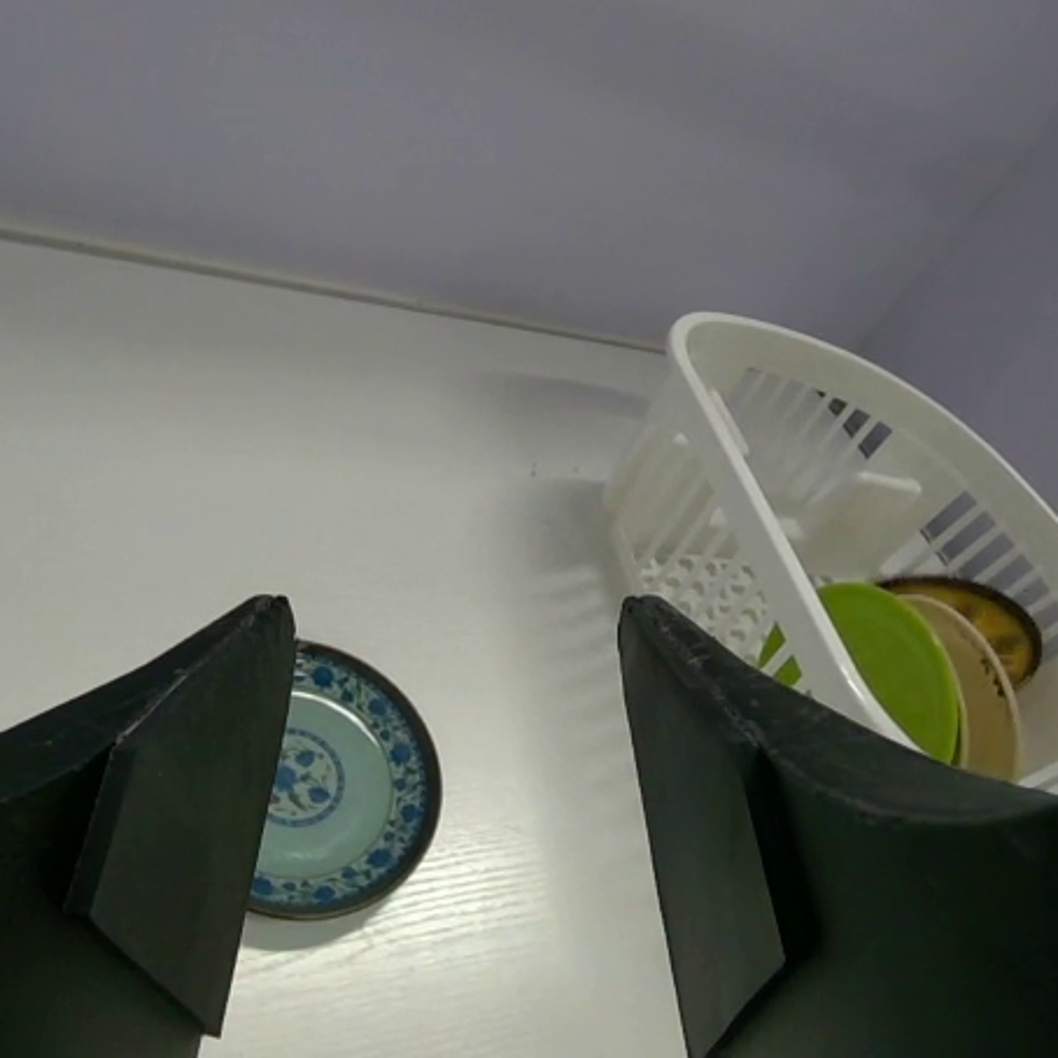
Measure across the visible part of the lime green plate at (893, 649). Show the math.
Physical size ≈ 10.7 cm
Opposite edges: (854, 584), (954, 744)
Size in pixels = √((954 - 854)² + (744 - 584)²) = 189 px
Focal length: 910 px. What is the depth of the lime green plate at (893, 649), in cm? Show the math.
Depth = focal length · physical size / size in pixels = 910 · 10.7 / 189 = 51.5 cm
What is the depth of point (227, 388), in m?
0.616
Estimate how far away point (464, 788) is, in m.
0.488
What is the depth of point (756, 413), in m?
0.717
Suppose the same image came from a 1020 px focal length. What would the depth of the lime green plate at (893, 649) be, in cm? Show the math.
Depth = focal length · physical size / size in pixels = 1020 · 10.7 / 189 = 57.7 cm
